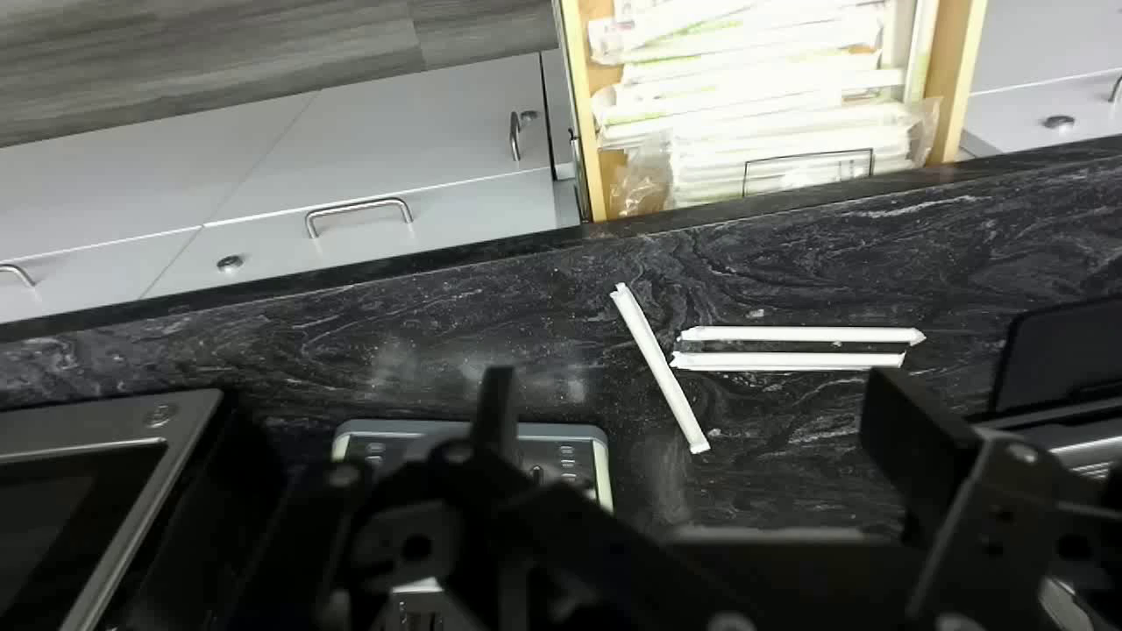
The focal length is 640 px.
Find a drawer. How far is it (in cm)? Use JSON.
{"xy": [500, 207], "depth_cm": 67.4}
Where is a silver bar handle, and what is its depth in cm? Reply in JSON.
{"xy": [10, 268], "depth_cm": 73.4}
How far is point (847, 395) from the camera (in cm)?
68.4
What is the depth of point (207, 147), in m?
1.05
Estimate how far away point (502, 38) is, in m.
1.29
